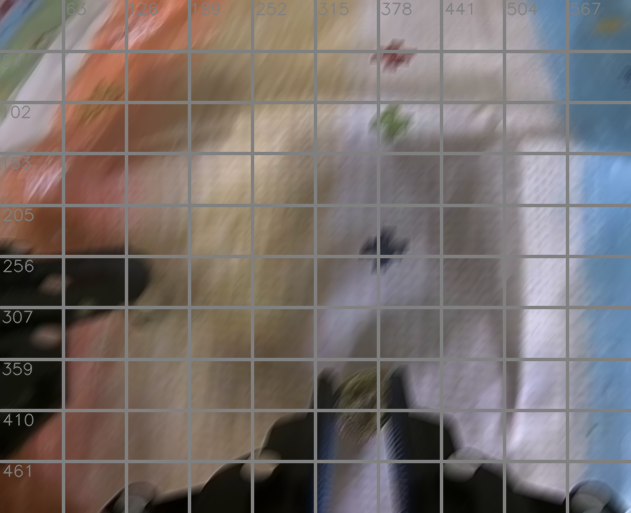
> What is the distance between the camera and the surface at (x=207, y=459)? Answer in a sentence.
The depth is 5.5in.
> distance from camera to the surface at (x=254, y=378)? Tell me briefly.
Somewhere near 5.8in.
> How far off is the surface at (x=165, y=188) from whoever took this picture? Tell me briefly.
Roughly 7.3in.
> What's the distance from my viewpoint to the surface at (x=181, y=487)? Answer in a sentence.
It's about 5.4in away.
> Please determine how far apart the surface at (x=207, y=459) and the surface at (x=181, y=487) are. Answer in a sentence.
They're about 0.7in apart.
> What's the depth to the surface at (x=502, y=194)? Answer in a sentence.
It's roughly 5.9in from the lens.
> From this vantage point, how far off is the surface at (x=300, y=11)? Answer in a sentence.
The surface at (x=300, y=11) sits about 8.8in away.
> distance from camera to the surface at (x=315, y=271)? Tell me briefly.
6.2in from the camera.
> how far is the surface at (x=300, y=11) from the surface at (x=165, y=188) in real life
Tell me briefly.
About 5.4in apart.
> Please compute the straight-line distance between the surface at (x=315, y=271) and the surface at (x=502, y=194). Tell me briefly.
Somewhere around 3.1in.
